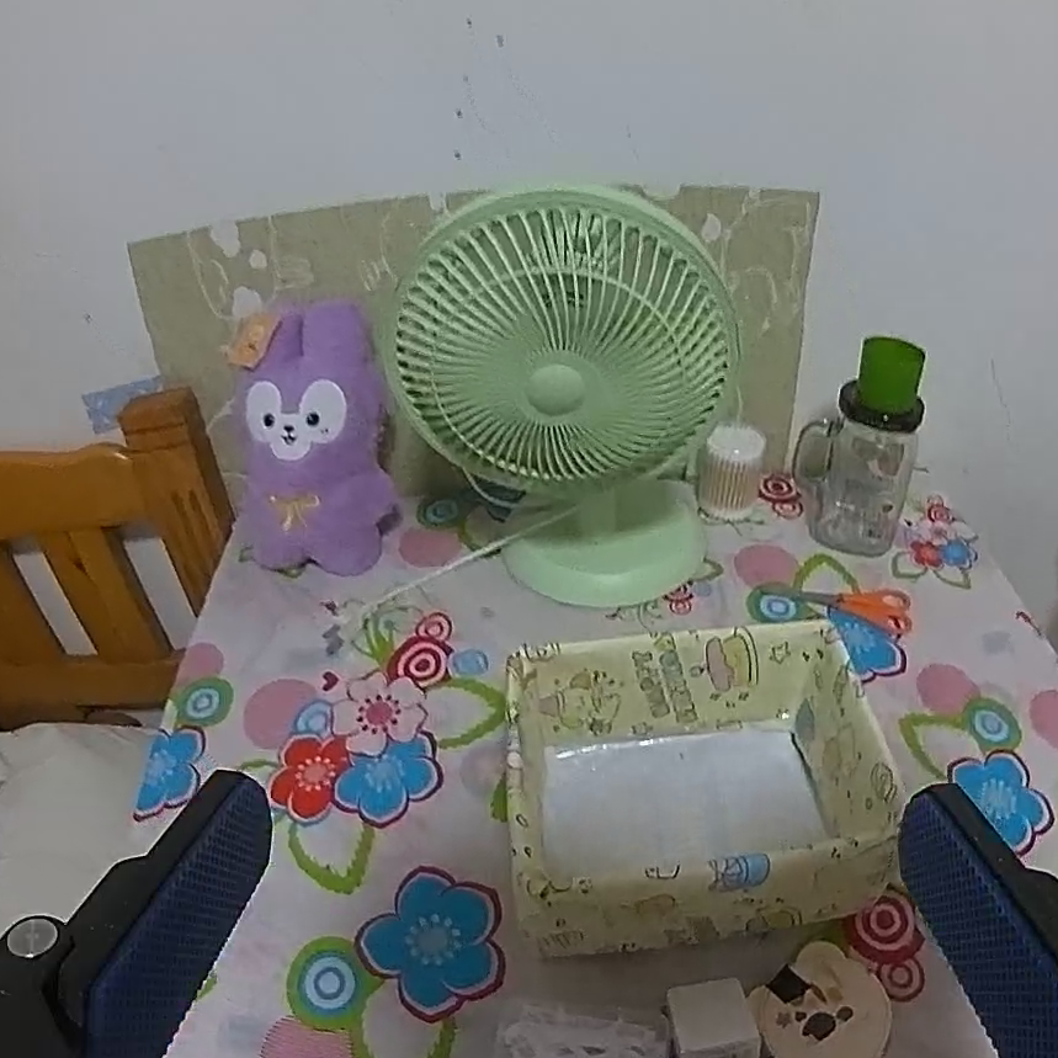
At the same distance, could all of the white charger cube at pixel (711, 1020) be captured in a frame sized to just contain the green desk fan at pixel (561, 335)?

Yes.

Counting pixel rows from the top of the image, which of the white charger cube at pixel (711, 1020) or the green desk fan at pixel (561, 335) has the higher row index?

The white charger cube.

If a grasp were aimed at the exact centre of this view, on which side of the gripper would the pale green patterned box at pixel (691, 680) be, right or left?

Right.

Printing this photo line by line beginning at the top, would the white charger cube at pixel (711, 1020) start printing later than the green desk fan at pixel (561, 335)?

Yes.

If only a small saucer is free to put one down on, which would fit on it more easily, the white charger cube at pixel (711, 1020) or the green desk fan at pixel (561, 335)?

The white charger cube.

